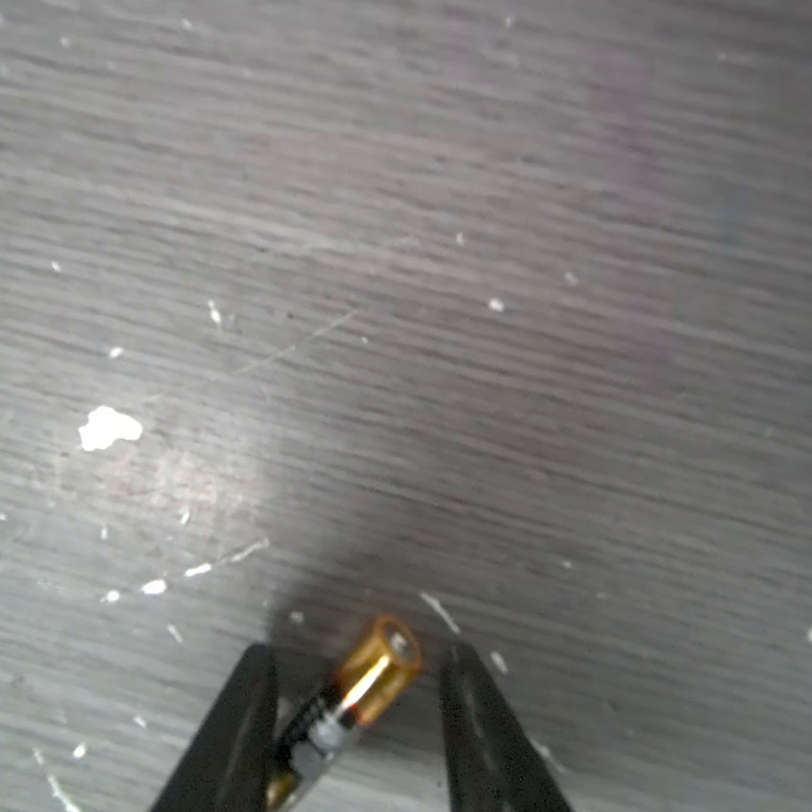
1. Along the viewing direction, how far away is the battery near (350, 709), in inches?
3.5
